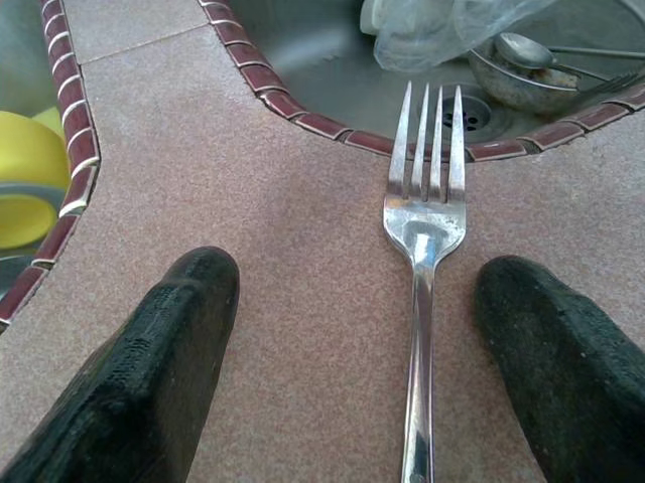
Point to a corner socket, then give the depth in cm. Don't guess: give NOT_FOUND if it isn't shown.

NOT_FOUND

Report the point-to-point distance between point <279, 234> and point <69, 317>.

6.3 centimeters

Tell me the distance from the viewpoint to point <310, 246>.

11.6 centimeters

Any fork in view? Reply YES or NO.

YES

